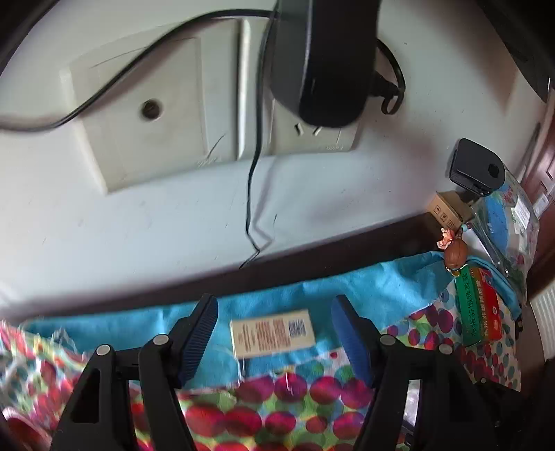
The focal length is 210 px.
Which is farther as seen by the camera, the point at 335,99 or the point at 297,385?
the point at 297,385

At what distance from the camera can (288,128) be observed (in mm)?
115

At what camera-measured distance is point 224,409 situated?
0.415 feet

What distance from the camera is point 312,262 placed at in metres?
0.222

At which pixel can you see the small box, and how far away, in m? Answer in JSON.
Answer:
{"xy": [272, 333], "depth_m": 0.145}

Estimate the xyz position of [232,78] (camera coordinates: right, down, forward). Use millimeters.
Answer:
(-20, -77, 80)

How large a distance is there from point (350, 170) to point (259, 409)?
0.714ft

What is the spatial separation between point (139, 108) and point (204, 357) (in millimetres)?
179

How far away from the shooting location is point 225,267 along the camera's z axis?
0.696 ft

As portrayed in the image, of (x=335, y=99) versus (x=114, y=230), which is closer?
(x=335, y=99)

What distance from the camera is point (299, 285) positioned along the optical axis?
0.197 m

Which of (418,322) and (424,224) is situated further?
(424,224)

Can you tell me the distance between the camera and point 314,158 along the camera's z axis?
0.151 metres

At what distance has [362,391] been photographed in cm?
14.0

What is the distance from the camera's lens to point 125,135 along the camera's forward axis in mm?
78

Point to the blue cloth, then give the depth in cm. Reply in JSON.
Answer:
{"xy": [364, 295], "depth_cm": 19.5}

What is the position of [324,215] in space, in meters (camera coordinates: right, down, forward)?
(0.051, -0.024, 0.212)

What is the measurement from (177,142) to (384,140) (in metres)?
0.168
